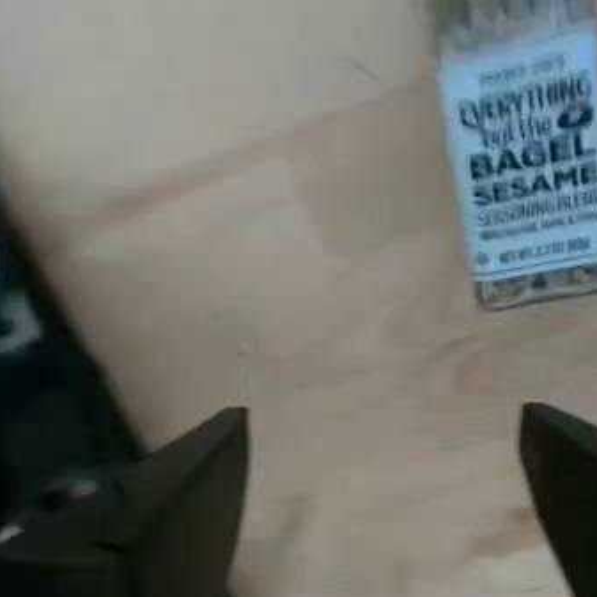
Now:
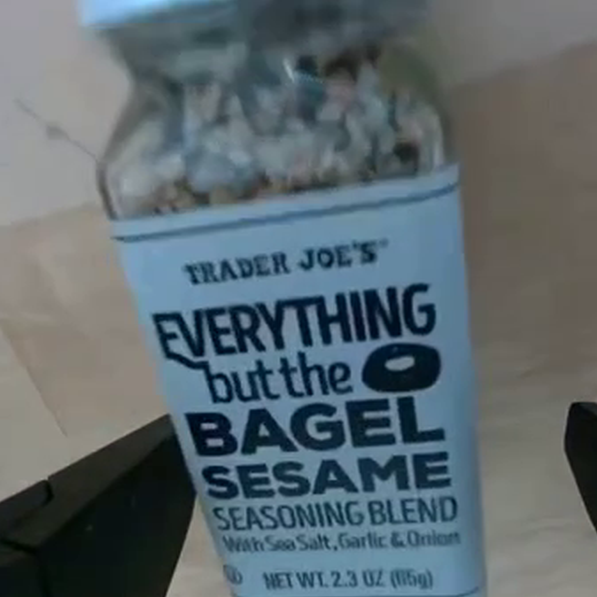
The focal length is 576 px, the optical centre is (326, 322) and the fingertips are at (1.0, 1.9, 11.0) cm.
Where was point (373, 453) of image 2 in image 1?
[561, 166]
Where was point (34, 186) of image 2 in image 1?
[340, 99]
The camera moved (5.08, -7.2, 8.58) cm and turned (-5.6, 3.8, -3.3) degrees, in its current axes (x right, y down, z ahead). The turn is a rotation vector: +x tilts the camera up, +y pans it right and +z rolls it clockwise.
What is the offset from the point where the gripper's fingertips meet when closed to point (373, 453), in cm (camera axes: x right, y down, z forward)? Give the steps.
Same point in image 1: (561, 166)
Lens distortion: small
With the camera's turn undone = (561, 166) rotated by (5.6, -3.8, 3.3) degrees = (534, 122)
Shift in y = 122 - 453 = -331 px
Pixels from centre = 122 - 322 = -200 px
Depth = (focal length * move down - pixels from centre * move ahead) / shift = (576 * (-7.2) - (-200) * 8.58) / (-331) = (-4147.2 - (-1716)) / (-331) = -2431.2 / (-331) = 7.3 cm
Right of the camera = (x - centre x) * depth / focal length = (373 - 326) * 7.3 / 576 = 0.6 cm
Down from the camera = (y - centre y) * depth / focal length = (453 - 322) * 7.3 / 576 = 1.7 cm
From the fingertips = (right, down, depth) - fingertips = (0.6, 1.7, 7.3) - (1.0, 1.9, 11.0) = (-0.4, -0.2, -3.7) cm
Is that point where the fingertips would close? maybe
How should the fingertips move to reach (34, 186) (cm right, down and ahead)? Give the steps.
Same point in image 1: (340, 99)
Lens distortion: small
With the camera's turn undone = (340, 99) rotated by (5.6, -3.8, 3.3) degrees = (317, 32)
Shift in x = 317 - 34 = 283 px
Pixels from centre = 317 - 326 = -9 px
Depth = (focal length * move right - pixels from centre * move ahead) / shift = (576 * 5.08 - (-9) * 8.58) / 283 = (2926.08 - (-77.22)) / 283 = 3003.3 / 283 = 10.6 cm
Right of the camera = (x - centre x) * depth / focal length = (34 - 326) * 10.6 / 576 = -5.4 cm
Down from the camera = (y - centre y) * depth / focal length = (186 - 322) * 10.6 / 576 = -2.5 cm
From the fingertips = (right, down, depth) - fingertips = (-5.4, -2.5, 10.6) - (1.0, 1.9, 11.0) = (-6.4, -4.4, -0.4) cm
Is that point where the fingertips would close? no
